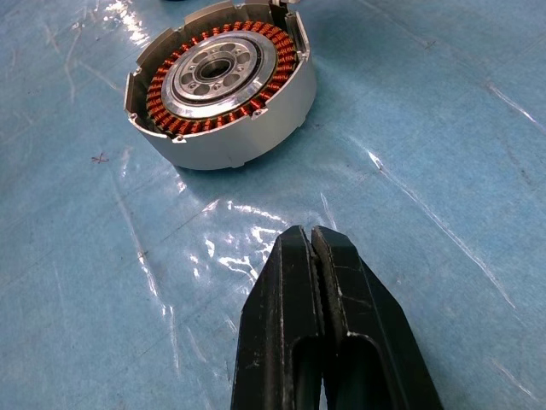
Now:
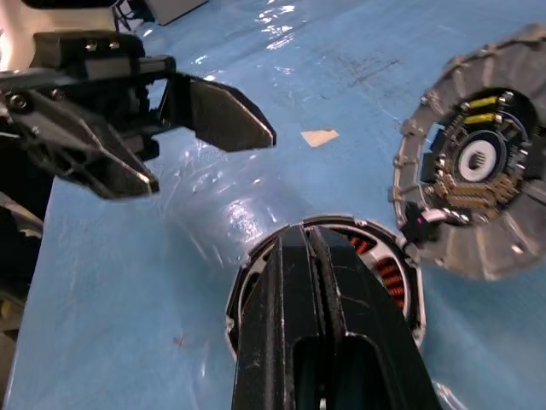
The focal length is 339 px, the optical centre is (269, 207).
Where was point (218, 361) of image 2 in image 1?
[139, 163]
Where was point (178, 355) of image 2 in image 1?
[99, 169]
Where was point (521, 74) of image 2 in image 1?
out of view
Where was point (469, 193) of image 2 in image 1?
out of view
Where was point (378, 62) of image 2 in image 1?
out of view
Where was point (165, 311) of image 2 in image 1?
[80, 139]
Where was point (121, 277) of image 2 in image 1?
[29, 124]
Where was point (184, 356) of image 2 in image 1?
[105, 168]
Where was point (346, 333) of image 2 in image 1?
on the gripper
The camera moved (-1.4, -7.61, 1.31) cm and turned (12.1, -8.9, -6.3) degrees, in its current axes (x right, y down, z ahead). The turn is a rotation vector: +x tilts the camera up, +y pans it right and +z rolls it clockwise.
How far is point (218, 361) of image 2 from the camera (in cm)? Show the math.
Same point in image 1: (139, 163)
Lens distortion: small
Corrected for the turn = (139, 163) rotated by (-12.1, 8.9, 6.3) degrees = (199, 225)
Disparity in y = 225 − 361 = -136 px
Pixels from centre = 225 − 207 = 18 px
Depth = (focal length × move down − pixels from centre × move ahead) ÷ disparity = (339 × (-7.61) − 18 × 1.31) ÷ (-136) = (-2579.79 − 23.58) ÷ (-136) = -2603.37 ÷ (-136) = 19.1 cm
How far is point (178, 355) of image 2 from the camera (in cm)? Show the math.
Same point in image 1: (99, 169)
Lens distortion: small
Corrected for the turn = (99, 169) rotated by (-12.1, 8.9, 6.3) degrees = (162, 227)
Disparity in y = 227 − 355 = -128 px
Pixels from centre = 227 − 207 = 20 px
Depth = (focal length × move down − pixels from centre × move ahead) ÷ disparity = (339 × (-7.61) − 20 × 1.31) ÷ (-128) = (-2579.79 − 26.2) ÷ (-128) = -2605.99 ÷ (-128) = 20.4 cm
